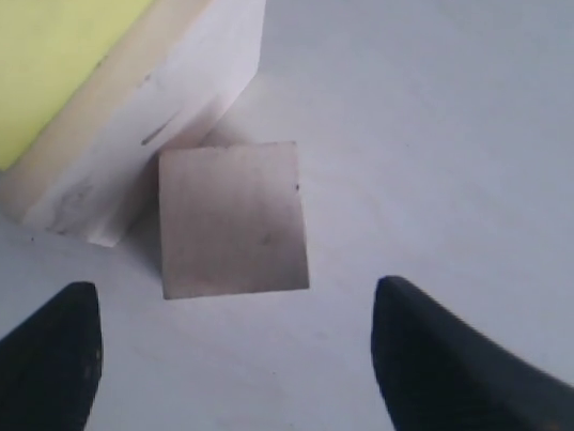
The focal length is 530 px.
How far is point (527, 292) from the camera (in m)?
0.17
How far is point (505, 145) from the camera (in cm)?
18.3
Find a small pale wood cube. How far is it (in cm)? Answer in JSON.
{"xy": [233, 227], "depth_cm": 13.9}
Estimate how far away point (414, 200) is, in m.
0.18
